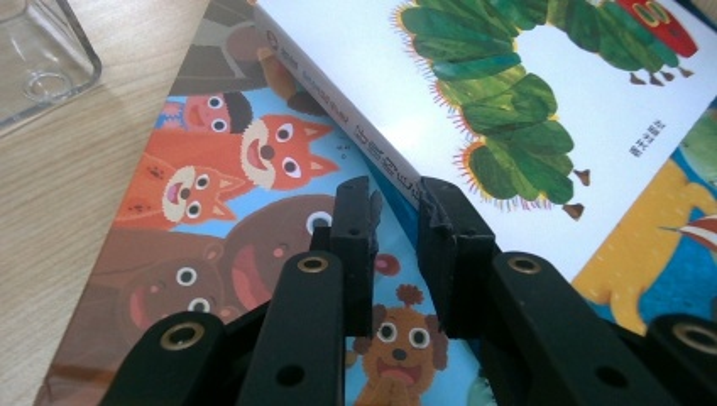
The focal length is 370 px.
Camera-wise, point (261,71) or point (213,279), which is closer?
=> point (213,279)
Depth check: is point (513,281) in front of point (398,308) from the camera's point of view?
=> yep
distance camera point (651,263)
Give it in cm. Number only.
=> 12.6
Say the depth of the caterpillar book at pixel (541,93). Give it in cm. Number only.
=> 11.8
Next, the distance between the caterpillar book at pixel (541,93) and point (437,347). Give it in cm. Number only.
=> 8.7
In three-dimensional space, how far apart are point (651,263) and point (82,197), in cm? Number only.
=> 20.0
